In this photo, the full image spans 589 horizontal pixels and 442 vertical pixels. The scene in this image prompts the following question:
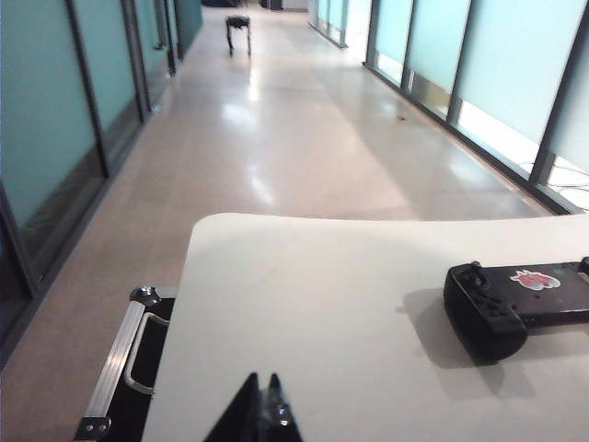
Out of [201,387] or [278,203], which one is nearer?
[201,387]

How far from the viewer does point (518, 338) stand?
1.243 ft

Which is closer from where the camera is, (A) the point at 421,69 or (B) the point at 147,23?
(B) the point at 147,23

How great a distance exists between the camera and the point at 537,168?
2320mm

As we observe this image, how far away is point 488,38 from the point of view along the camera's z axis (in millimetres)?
2714

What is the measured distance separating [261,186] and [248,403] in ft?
7.370

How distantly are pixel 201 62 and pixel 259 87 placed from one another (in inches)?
55.08

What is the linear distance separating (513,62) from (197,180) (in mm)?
1971

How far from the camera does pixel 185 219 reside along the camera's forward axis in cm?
197.4

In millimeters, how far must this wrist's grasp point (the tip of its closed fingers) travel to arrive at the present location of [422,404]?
302

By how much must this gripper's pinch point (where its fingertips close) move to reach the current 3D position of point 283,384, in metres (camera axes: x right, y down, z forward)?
(-0.007, 0.102, 0.267)

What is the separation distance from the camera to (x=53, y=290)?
1511 millimetres

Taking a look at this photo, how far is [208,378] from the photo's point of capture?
0.363 metres

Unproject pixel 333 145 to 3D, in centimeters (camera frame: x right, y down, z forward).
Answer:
(21.4, -52.7, 288.6)

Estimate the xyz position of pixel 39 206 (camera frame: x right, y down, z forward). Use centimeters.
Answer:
(-95.3, -5.6, 152.0)

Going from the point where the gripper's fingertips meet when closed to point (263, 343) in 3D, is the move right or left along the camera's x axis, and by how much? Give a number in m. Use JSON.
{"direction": "left", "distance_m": 0.028}

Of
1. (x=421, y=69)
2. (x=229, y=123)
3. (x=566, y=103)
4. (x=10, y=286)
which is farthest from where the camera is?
(x=421, y=69)

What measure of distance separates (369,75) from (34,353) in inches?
175.98

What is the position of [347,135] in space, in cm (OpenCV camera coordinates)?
(33.1, -63.8, 308.8)

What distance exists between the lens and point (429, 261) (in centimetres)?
52.8

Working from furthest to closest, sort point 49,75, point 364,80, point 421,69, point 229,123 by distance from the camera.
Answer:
1. point 364,80
2. point 421,69
3. point 229,123
4. point 49,75

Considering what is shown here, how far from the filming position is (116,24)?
249.6 cm

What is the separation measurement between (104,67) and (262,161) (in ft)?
3.272

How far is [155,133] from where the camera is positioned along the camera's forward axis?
9.753 ft

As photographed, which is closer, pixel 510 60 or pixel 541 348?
pixel 541 348

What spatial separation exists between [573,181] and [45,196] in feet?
8.540

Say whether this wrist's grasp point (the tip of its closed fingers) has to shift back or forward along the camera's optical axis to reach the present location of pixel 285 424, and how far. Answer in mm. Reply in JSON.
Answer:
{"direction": "back", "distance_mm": 17}
